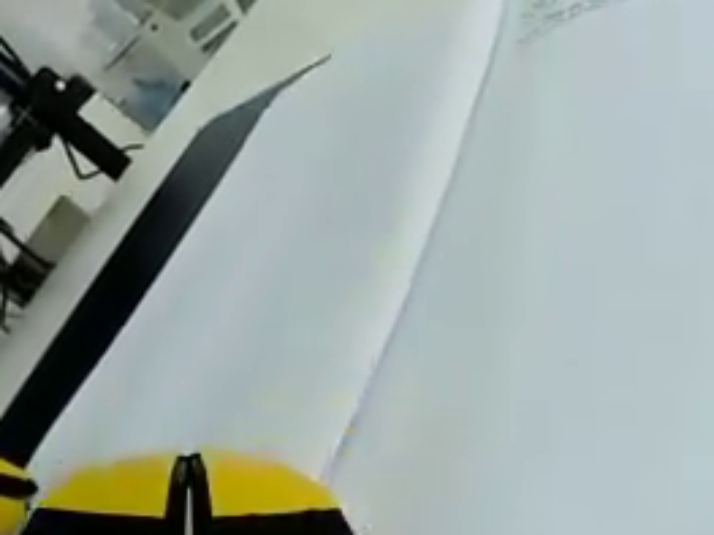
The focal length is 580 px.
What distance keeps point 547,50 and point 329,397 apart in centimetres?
12.3

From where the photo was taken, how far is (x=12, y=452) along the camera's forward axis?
264mm

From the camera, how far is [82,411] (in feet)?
0.78

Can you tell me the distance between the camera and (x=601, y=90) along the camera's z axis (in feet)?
0.46

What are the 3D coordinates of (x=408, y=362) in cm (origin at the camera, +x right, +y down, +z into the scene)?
(1.3, 2.2, 13.3)

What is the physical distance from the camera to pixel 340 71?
0.30 metres

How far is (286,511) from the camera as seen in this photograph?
0.09 m

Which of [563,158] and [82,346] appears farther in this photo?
[82,346]

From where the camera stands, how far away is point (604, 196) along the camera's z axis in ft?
0.40

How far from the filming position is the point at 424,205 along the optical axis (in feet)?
0.56

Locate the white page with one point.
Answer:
(701, 305)

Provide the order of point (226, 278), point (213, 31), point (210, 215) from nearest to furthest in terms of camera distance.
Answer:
point (226, 278) < point (210, 215) < point (213, 31)

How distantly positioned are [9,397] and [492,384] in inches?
13.86

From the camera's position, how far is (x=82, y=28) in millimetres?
3695

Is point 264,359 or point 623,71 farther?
point 264,359

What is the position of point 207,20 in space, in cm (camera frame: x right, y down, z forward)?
(-80.4, -142.0, 300.0)

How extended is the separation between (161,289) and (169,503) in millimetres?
206

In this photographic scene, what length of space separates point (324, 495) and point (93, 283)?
1.086 ft
